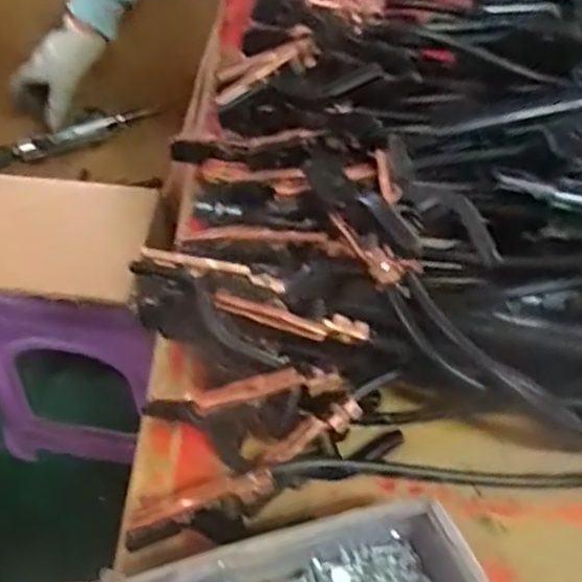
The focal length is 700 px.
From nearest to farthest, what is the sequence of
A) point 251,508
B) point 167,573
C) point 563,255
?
point 167,573 → point 251,508 → point 563,255

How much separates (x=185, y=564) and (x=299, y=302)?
0.564 ft

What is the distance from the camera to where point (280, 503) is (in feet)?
1.477

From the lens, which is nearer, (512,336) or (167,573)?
(167,573)

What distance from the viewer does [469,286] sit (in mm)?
469

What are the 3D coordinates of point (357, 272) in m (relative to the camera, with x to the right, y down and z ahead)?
(0.039, -0.008, 0.456)

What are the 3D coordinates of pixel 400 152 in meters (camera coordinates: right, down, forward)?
(0.071, -0.090, 0.511)

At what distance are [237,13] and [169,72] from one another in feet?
1.058

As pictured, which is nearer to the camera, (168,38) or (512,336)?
(512,336)

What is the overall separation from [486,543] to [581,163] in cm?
26.2

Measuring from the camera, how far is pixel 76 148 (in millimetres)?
1046

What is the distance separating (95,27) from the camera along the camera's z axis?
0.930 meters

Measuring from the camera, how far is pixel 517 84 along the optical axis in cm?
62.2

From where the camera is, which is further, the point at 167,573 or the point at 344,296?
the point at 344,296

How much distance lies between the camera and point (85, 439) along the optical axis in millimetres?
1177

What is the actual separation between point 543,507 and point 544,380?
93 millimetres

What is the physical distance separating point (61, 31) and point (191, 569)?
2.549ft

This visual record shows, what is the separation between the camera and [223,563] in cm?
36.7

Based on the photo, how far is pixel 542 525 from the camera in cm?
45.7

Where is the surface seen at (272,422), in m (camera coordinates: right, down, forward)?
(-0.015, 0.094, 0.484)

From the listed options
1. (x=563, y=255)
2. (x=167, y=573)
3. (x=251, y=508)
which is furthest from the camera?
(x=563, y=255)

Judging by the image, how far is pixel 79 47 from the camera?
0.936m

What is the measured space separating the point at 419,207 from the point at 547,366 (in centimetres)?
12.7
